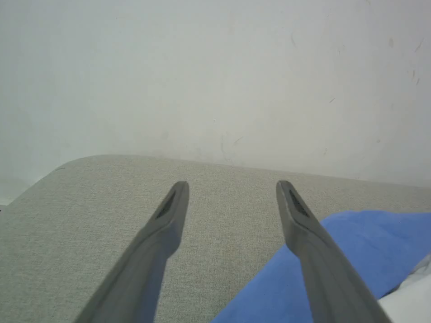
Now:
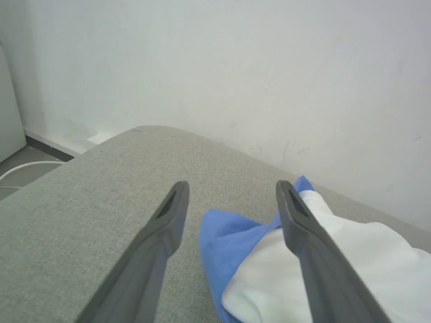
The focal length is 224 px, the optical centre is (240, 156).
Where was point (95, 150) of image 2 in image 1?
[14, 200]
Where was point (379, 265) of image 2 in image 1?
hidden
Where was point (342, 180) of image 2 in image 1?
[282, 157]
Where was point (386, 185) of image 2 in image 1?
[320, 150]
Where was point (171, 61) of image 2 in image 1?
[83, 90]
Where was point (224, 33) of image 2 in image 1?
[125, 51]
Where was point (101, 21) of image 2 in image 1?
[1, 71]
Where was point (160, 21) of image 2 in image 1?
[59, 55]
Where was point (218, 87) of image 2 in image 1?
[138, 103]
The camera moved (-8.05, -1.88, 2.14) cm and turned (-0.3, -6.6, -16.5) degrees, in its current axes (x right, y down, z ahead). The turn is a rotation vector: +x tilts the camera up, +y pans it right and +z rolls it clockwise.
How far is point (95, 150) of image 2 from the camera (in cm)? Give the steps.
Match in image 1: (14, 200)
Lens distortion: too large to triangulate
Depth by eye ≈ 31.8 cm
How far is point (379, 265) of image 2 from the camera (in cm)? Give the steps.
Match in image 1: hidden, so can't triangulate
Depth by eye ≈ 24.0 cm
